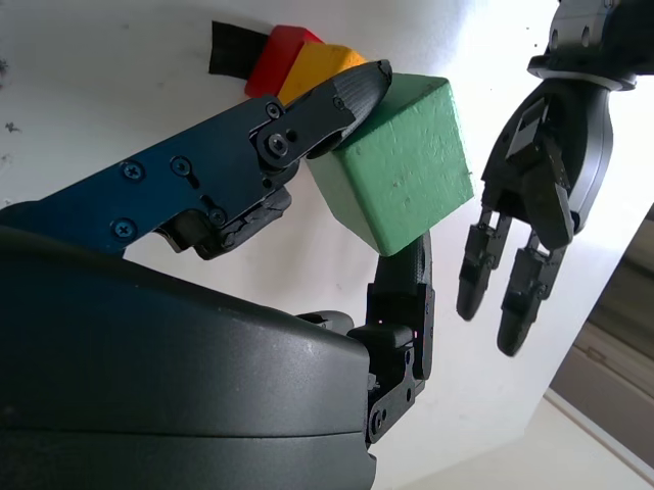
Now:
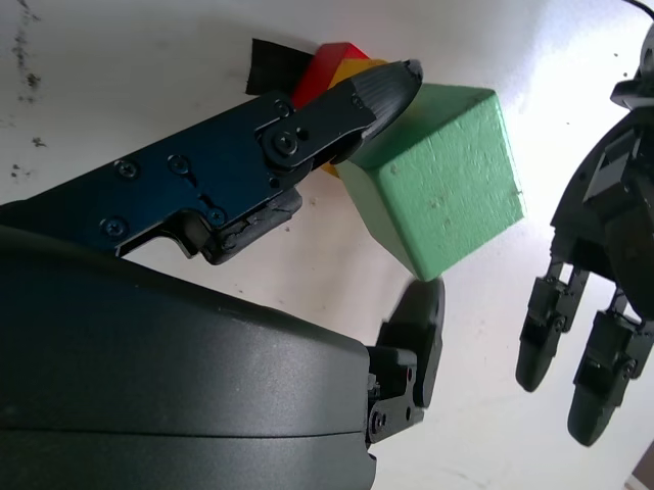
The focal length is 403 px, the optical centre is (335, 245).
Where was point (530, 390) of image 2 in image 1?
[468, 319]
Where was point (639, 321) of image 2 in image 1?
[547, 253]
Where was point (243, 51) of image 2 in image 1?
[203, 33]
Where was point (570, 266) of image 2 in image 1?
[497, 214]
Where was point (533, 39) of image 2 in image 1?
[459, 15]
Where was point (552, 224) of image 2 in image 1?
[482, 178]
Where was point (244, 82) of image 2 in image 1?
[206, 62]
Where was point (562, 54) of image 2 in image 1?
[484, 28]
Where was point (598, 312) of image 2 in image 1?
[518, 250]
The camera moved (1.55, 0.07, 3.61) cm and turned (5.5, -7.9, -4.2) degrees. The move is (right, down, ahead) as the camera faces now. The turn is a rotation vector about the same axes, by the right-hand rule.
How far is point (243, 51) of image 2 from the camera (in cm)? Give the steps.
In image 1: (203, 33)
Lens distortion: small
Corrected for the turn = (203, 33) rotated by (-5.5, 7.9, 4.2) degrees = (280, 79)
Shift in x = 280 - 243 = 37 px
Pixels from centre = 280 - 335 = -55 px
Depth = (focal length * move right - pixels from centre * move ahead) / shift = (403 * 1.55 - (-55) * 3.61) / 37 = (624.65 - (-198.55)) / 37 = 823.2 / 37 = 22.2 cm
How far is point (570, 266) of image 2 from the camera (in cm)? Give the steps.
In image 1: (497, 214)
Lens distortion: small
Corrected for the turn = (497, 214) rotated by (-5.5, 7.9, 4.2) degrees = (566, 267)
Shift in x = 566 - 570 = -4 px, too small to triangulate
Depth ~ 27.5 cm
